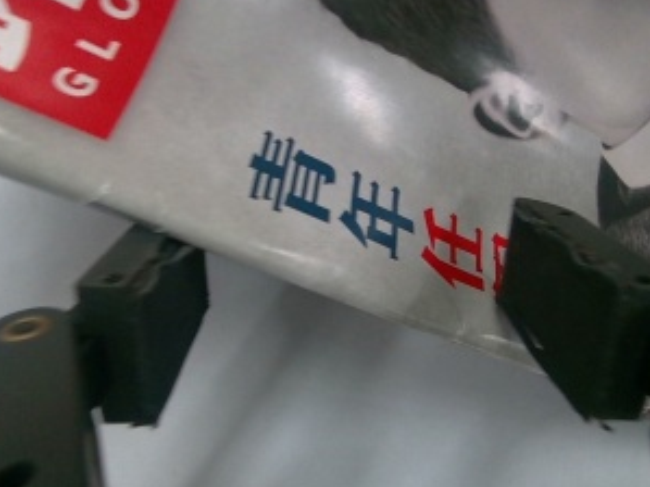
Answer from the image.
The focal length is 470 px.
Q: I need to know if the spot at (83, 42) is closer than 0.1 metres to the camera.
A: yep
Q: Next, the distance between the spot at (83, 42) and the spot at (305, 218). [meters]
A: 0.044 metres
Q: In this image, is the spot at (281, 388) over 0.08 metres away from the camera?
A: yep
Q: Find the distance between the spot at (638, 220) and the camera. [meters]
A: 0.129 metres
Q: Tell me how far into the scene the spot at (394, 416) sits, measured from the camera. [meters]
A: 0.136 metres
Q: i need the depth for the spot at (514, 179)
[meters]
A: 0.112 metres
